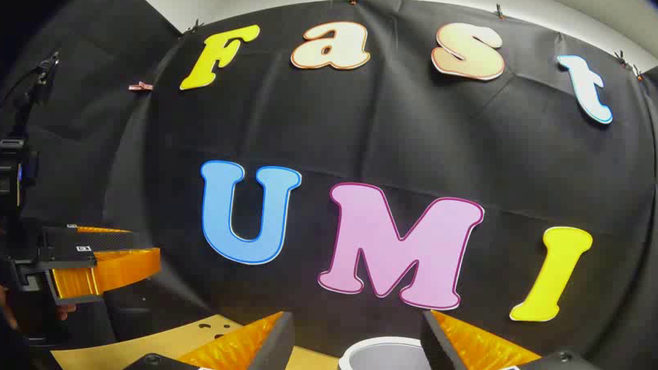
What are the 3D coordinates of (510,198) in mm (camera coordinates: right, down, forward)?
(353, 25, 418)

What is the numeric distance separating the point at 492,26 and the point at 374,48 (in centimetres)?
32.0

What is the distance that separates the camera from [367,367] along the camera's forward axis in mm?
334

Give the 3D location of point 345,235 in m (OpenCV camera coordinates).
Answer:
(0.034, 0.118, 0.527)

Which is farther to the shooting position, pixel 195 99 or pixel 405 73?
pixel 195 99

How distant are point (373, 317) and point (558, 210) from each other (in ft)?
1.609

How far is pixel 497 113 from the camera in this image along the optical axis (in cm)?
43.7

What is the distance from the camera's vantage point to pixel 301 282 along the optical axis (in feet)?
1.861

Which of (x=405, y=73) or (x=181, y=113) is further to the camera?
(x=181, y=113)

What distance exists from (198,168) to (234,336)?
2.243 feet

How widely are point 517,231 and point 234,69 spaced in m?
0.863

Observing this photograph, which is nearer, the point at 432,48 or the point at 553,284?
the point at 553,284

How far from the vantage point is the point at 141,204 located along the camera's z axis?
2.460ft

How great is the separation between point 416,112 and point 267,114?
0.354 m

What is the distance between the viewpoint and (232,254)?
0.636 metres

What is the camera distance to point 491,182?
435 millimetres

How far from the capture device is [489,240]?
42.7 centimetres

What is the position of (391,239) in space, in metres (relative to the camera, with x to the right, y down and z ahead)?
(0.124, 0.122, 0.492)

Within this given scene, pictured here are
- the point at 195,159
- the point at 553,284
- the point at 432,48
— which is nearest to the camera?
the point at 553,284

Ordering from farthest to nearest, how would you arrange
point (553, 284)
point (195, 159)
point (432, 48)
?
point (195, 159), point (432, 48), point (553, 284)

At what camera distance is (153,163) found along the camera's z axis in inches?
30.57

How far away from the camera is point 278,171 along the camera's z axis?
0.586 meters

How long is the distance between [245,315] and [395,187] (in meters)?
0.576
